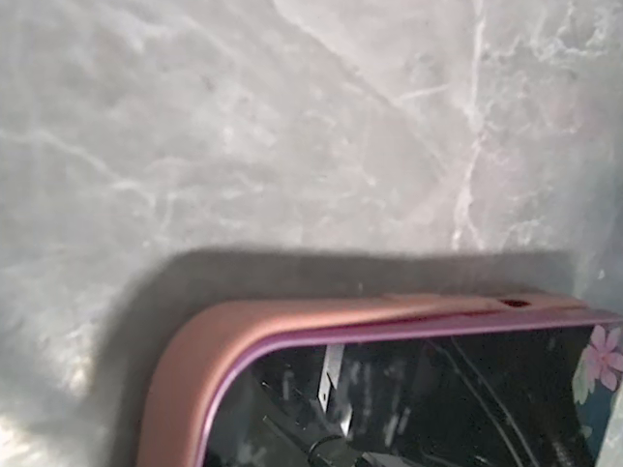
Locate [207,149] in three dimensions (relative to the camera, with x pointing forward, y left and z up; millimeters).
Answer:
(90, 15, 11)

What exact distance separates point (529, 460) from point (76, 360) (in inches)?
4.60

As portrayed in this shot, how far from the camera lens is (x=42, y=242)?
74 mm

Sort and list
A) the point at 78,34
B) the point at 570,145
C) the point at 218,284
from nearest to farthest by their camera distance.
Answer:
the point at 78,34
the point at 218,284
the point at 570,145

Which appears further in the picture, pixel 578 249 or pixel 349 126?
pixel 578 249

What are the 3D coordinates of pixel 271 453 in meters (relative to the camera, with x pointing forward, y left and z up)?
(0.091, 0.006, -0.030)

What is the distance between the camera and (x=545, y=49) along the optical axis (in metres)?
0.16

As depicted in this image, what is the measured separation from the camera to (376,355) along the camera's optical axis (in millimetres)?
106

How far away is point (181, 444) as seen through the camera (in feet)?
0.27

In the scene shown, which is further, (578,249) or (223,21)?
(578,249)

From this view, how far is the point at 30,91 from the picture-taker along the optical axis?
2.76 inches

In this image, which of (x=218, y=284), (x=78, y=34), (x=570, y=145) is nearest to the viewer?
(x=78, y=34)

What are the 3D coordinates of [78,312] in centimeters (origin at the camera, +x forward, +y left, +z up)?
(7.9, 3.0, -1.0)

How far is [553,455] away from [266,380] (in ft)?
0.35

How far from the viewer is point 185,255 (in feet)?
0.30

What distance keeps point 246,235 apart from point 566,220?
0.12 m

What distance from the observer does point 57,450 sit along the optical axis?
80 millimetres

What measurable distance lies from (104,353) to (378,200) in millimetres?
59

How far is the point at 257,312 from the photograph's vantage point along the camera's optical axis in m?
0.09

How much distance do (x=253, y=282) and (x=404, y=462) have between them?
0.04 m

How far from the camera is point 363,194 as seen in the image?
118 millimetres

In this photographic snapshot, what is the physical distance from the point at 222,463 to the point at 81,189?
0.04m
